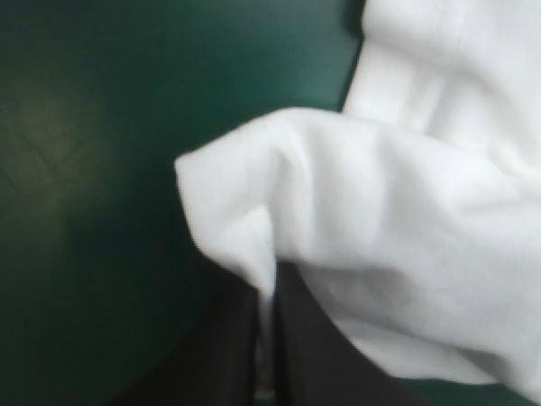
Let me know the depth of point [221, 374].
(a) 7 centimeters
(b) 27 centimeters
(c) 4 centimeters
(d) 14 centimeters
a
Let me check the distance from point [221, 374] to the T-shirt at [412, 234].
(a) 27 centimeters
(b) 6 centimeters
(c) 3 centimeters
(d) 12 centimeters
b
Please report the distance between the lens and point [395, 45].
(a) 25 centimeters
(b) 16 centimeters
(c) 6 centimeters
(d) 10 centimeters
d
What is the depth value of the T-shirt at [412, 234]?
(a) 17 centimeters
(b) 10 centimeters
b
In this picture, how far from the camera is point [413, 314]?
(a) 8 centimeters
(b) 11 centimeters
b
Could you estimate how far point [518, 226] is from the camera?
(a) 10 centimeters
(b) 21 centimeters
a
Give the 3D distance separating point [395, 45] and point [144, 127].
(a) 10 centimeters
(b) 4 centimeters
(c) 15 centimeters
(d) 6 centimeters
d
